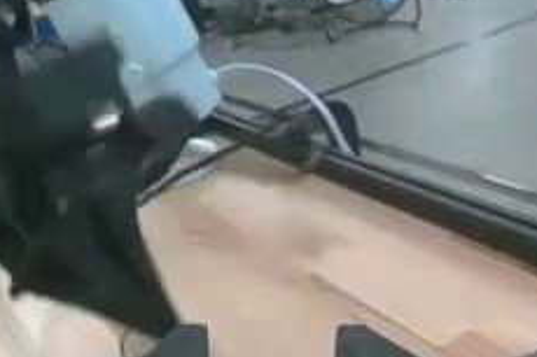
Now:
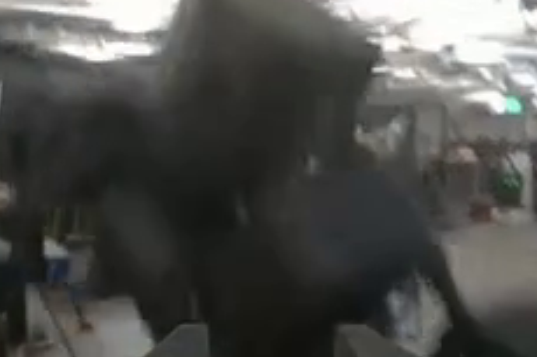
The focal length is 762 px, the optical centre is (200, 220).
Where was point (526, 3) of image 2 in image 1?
out of view
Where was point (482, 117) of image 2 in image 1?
out of view
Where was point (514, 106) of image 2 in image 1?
out of view
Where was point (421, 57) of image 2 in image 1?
out of view
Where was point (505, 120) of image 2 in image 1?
out of view
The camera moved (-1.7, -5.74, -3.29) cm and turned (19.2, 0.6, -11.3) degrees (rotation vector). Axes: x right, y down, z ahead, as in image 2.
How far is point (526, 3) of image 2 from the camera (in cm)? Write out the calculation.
Match in image 1: out of view, so can't triangulate
Depth by eye ≈ 507.9 cm
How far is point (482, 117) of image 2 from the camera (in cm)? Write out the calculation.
Match in image 1: out of view, so can't triangulate
Depth by eye ≈ 524.1 cm
